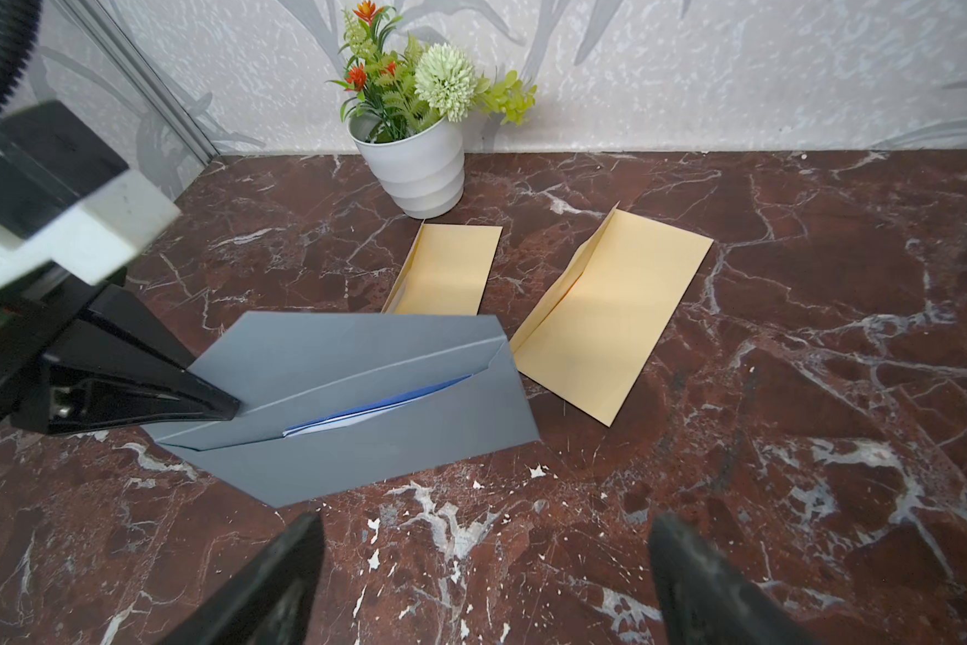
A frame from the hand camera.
1. With y measured upward from the image's bottom edge, is the y of the grey envelope seen at x=367, y=442 greater than the y of the cream envelope seen at x=447, y=271?
no
2. Would pushing the grey envelope seen at x=367, y=442 toward the gripper mean moving it rightward in the camera's view?
yes
